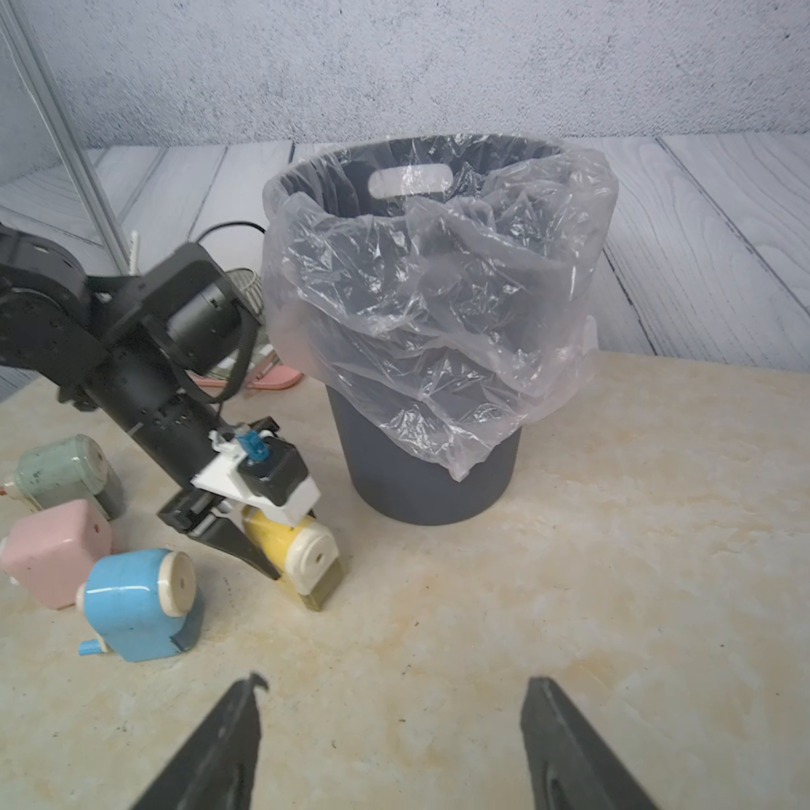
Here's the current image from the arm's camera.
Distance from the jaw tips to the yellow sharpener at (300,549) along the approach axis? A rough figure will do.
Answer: About 21 cm.
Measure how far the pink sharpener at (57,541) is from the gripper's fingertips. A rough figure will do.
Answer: About 40 cm.
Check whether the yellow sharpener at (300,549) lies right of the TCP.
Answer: No.
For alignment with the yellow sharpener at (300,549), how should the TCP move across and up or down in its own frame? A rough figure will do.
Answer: Left by 8 cm / down by 14 cm.
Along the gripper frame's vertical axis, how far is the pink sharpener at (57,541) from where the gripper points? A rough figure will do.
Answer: Down by 16 cm.
